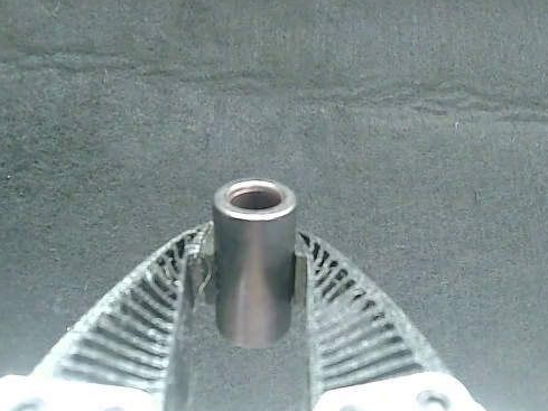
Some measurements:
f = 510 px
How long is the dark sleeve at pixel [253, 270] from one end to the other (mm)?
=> About 41 mm
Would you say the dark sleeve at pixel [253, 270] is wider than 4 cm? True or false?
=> False
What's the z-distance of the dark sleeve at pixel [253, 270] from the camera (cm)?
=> About 11.6 cm
